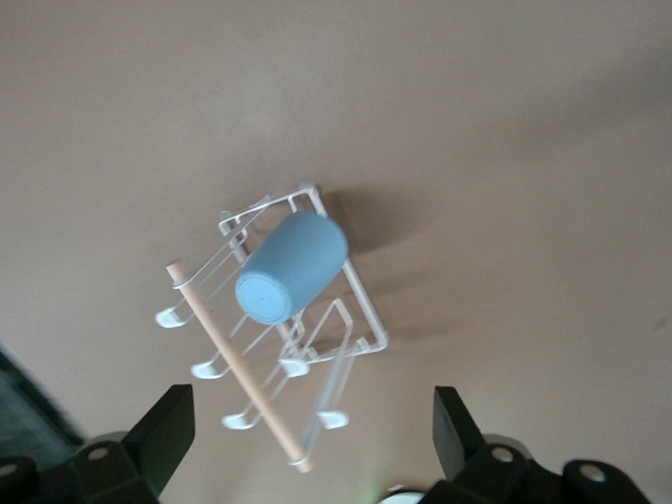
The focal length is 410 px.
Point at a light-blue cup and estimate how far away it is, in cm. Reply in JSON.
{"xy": [292, 265], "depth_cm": 33.5}
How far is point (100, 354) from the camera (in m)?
0.710
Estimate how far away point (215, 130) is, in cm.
45.1
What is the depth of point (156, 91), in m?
0.448
